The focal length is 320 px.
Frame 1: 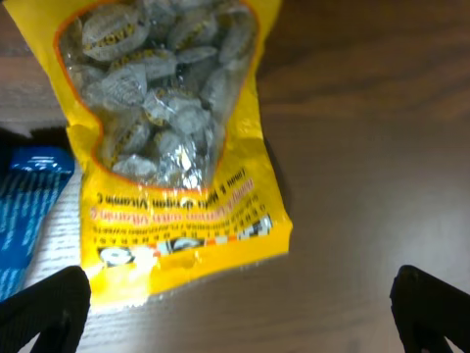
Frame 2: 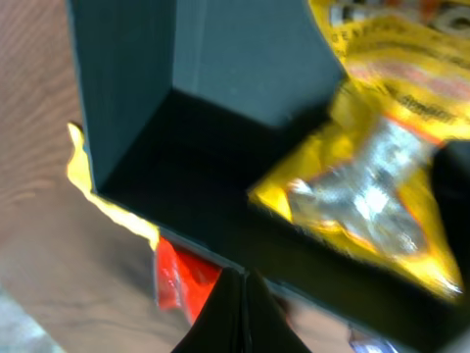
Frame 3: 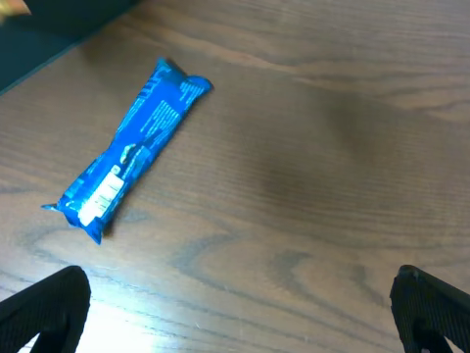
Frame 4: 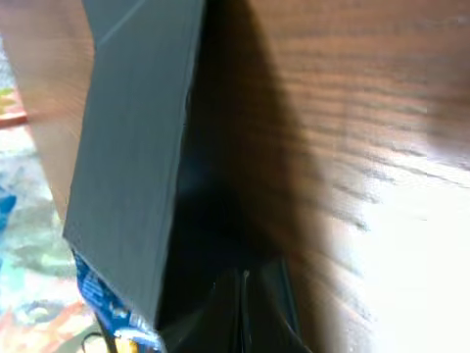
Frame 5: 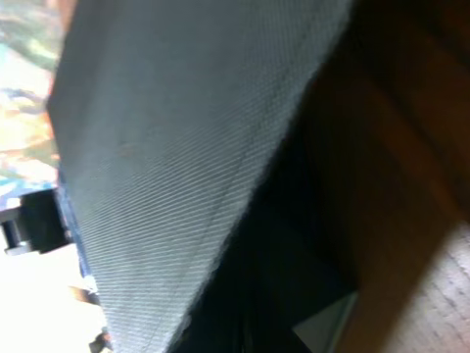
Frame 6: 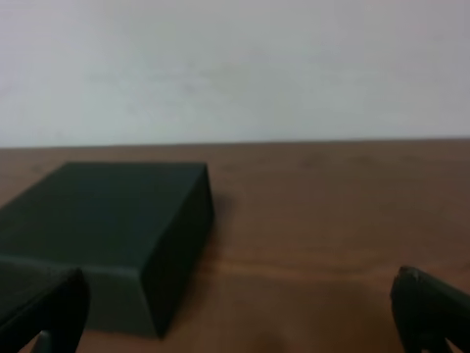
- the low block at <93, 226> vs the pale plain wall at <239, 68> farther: The pale plain wall.
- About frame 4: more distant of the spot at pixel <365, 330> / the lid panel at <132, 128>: The lid panel at <132, 128>.
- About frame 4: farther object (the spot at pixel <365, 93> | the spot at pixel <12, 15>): The spot at pixel <12, 15>.
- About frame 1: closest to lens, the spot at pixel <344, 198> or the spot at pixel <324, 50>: The spot at pixel <324, 50>.
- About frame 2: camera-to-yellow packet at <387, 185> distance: 130 millimetres.
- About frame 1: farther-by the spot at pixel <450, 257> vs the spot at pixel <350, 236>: 38 millimetres.
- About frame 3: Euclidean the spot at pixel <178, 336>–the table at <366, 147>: 266 millimetres.
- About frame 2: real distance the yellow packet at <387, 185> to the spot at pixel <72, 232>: 386 millimetres.
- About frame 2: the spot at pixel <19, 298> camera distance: 708 millimetres.
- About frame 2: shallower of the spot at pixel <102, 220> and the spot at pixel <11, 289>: The spot at pixel <102, 220>.
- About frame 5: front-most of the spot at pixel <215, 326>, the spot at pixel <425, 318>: The spot at pixel <215, 326>.
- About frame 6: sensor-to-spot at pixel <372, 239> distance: 360 millimetres.
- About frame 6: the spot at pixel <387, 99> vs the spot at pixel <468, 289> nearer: The spot at pixel <468, 289>.
